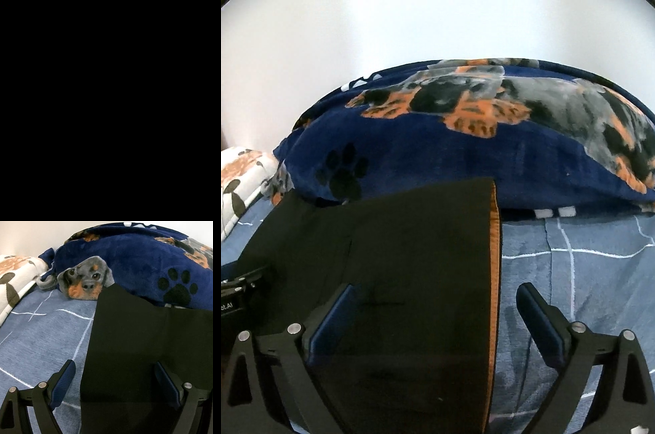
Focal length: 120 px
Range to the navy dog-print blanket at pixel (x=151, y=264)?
Maybe 16 centimeters.
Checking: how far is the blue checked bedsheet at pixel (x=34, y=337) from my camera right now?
About 15 centimeters.
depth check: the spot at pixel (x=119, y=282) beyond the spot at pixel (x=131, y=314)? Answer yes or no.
yes
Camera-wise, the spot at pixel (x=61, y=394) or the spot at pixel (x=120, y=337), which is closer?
The closer one is the spot at pixel (x=61, y=394).
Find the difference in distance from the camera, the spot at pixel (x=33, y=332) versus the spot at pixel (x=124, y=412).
The spot at pixel (x=33, y=332) sits 7 centimeters further back.
